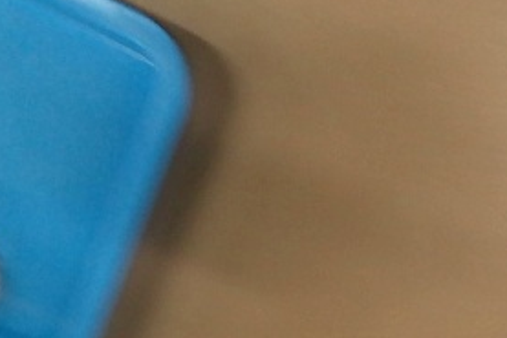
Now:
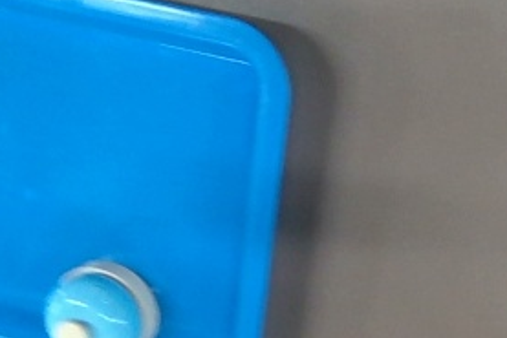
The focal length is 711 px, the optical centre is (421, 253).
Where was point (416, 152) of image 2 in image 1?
[295, 189]
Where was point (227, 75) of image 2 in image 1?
[128, 69]
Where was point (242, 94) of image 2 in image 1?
[138, 90]
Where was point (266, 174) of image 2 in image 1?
[142, 174]
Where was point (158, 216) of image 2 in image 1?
[19, 187]
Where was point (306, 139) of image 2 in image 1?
[192, 150]
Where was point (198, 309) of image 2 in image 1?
[38, 289]
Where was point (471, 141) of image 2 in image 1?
[349, 192]
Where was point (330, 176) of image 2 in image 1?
[207, 190]
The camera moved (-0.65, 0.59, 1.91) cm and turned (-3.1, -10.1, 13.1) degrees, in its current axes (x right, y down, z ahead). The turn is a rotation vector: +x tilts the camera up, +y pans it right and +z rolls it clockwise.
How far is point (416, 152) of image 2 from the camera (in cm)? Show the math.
In image 1: (295, 189)
Lens distortion: small
Without the rotation = (295, 189) rotated by (3.1, 10.1, -13.1) degrees = (405, 167)
Parallax in y = 167 − 152 = 15 px
Pixels from centre = 167 − 253 = -86 px
Depth = (focal length × move down − pixels from centre × move ahead) ÷ parallax = (711 × 0.59 − (-86) × 1.91) ÷ 15 = (419.49 − (-164.26)) ÷ 15 = 583.75 ÷ 15 = 38.9 cm
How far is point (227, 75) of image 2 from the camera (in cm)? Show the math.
In image 1: (128, 69)
Lens distortion: small
Without the rotation = (128, 69) rotated by (3.1, 10.1, -13.1) degrees = (226, 94)
Parallax in y = 94 − 75 = 19 px
Pixels from centre = 94 − 253 = -159 px
Depth = (focal length × move down − pixels from centre × move ahead) ÷ parallax = (711 × 0.59 − (-159) × 1.91) ÷ 19 = (419.49 − (-303.69)) ÷ 19 = 723.18 ÷ 19 = 38.1 cm
